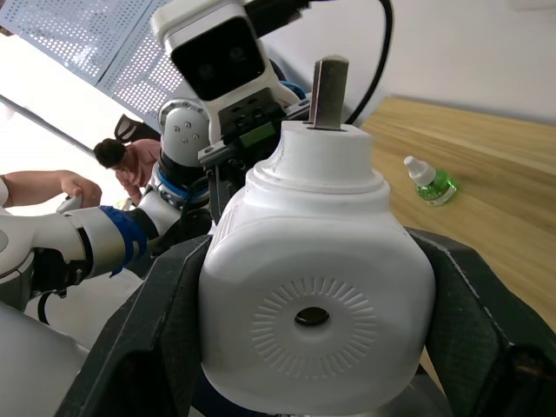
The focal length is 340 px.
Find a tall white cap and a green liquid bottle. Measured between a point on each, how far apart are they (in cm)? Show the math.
Tall white cap: at (421, 173), depth ≈ 41.6 cm
Green liquid bottle: at (435, 187), depth ≈ 42.1 cm
Difference across the image ≈ 2.6 cm
Depth difference = 42.1 − 41.6 = 0.5 cm
Total distance = √(difference across the image² + depth difference²) = √(2.6² + 0.5²) = 2.6 cm
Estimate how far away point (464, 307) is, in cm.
6.8
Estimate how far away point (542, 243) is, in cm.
31.4
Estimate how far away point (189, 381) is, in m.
0.075
